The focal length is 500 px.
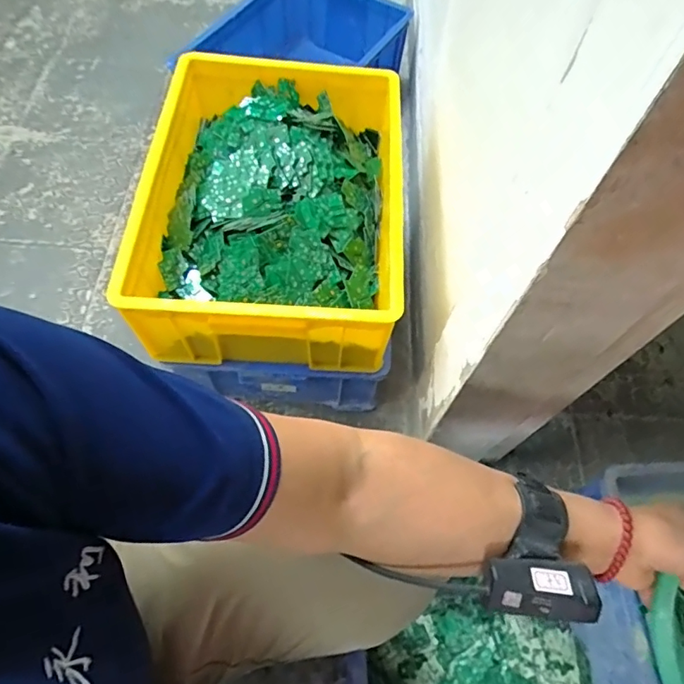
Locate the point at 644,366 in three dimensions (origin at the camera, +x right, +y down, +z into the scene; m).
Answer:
(0.577, 0.046, 0.962)

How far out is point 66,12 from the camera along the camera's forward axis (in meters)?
1.893

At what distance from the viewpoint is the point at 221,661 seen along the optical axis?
0.404 m

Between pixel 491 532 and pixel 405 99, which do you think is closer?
pixel 491 532

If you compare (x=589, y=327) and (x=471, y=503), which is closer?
(x=471, y=503)

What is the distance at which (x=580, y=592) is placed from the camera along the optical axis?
322 mm

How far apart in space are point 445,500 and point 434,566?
0.051 metres

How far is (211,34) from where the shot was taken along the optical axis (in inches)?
47.54

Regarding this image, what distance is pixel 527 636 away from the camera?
72.2cm

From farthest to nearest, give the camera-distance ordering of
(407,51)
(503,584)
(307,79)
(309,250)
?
1. (407,51)
2. (307,79)
3. (309,250)
4. (503,584)

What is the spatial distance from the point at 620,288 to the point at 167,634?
438mm

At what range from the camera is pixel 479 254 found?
1.131 meters

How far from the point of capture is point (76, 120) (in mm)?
1290

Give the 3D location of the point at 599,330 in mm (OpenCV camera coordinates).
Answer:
(213, -10, 418)

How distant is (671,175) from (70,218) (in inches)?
44.69

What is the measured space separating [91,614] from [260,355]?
0.500 metres

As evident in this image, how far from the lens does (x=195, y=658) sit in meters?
0.401

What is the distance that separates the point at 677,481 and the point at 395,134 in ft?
2.033

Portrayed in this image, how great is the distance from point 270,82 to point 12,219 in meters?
0.650

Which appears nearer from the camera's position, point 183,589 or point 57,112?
point 183,589

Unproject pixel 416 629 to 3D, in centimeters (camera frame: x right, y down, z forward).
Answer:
(10.4, 40.2, 70.6)

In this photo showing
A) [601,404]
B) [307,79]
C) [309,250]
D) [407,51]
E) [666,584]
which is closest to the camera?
[666,584]

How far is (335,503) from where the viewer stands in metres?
0.322
